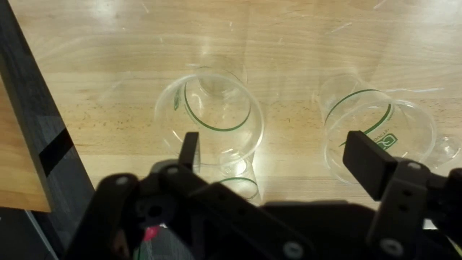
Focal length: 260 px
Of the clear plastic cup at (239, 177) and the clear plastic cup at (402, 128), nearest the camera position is the clear plastic cup at (402, 128).
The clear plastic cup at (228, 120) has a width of 14.3 cm.
